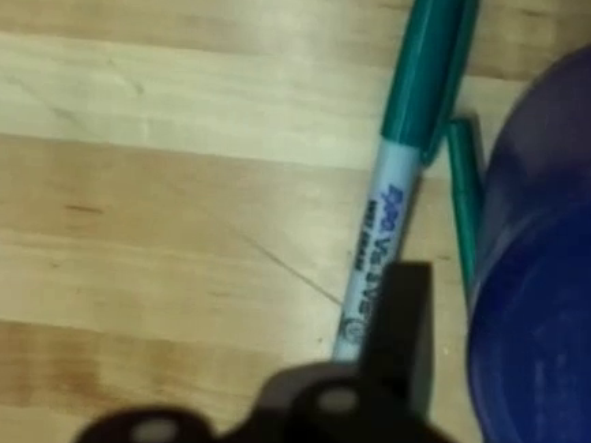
Prompt: Ranking the surface at [393, 412] and the surface at [78, 130] by distance from the camera, which comes out farther?
(A) the surface at [393, 412] (B) the surface at [78, 130]
Response: (B)

Prompt: Need the closer of the surface at [527, 357] and the surface at [79, 330] to the camera.
(A) the surface at [79, 330] (B) the surface at [527, 357]
Response: (B)

Prompt: please estimate depth for the surface at [482, 271]
(A) 3in (B) 2in (C) 6in (D) 1in
Response: (C)

Prompt: What distance separates the surface at [190, 419] from the camera?
(A) 4in (B) 8in (C) 15in
Response: (A)

Prompt: How far apart are the surface at [527, 357] and the surface at [190, 419] in real space, point to point?
(A) 2in (B) 6in (C) 1in (D) 4in
Response: (A)

Prompt: Camera-to-surface at [496, 273] range?
(A) 11in (B) 6in
Response: (B)

